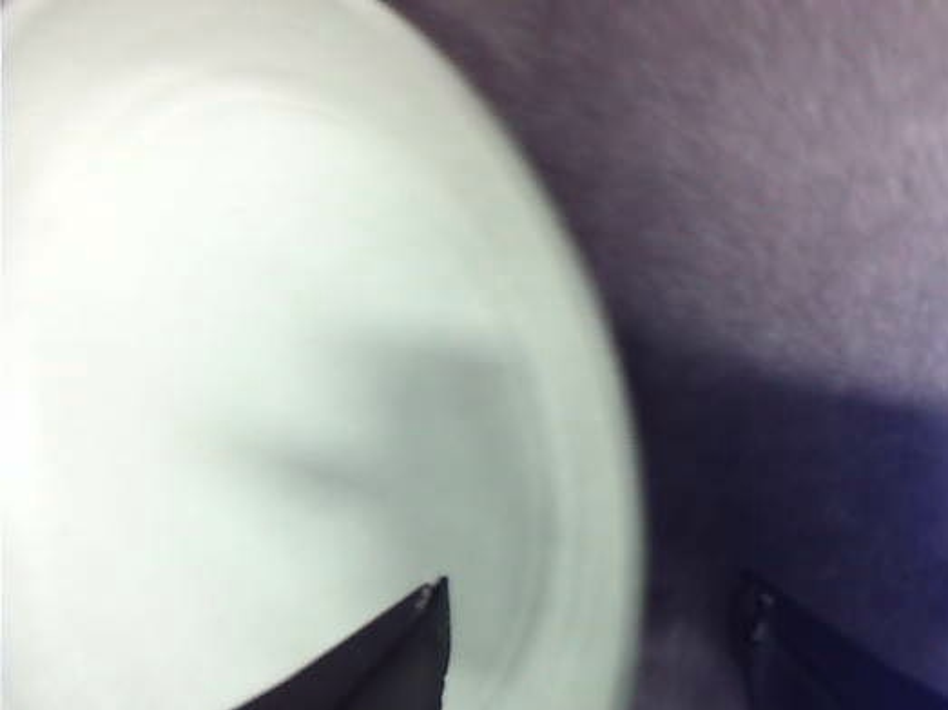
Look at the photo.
Query: How far is it, along the gripper's heading, from the fingertips to the plate at (312, 366)? No need to be exact. Answer in a sentence.
Result: Looking down the gripper's axis, the fingertips are behind the plate at (312, 366) by 0.05 m.
Query: By how much, and which way, is the plate at (312, 366) off to the side of the gripper? No need to be exact. Answer in a sentence.
Result: In the left-right direction, the plate at (312, 366) is displaced from the claw by 0.06 m left.
Query: How far do you have to raise or lower the gripper, in its own frame, to point straight at the plate at (312, 366)? No need to be exact. Answer in a sentence.
Result: In the end effector frame, the vertical misalignment between the approach axis and the plate at (312, 366) is 0.03 m up.
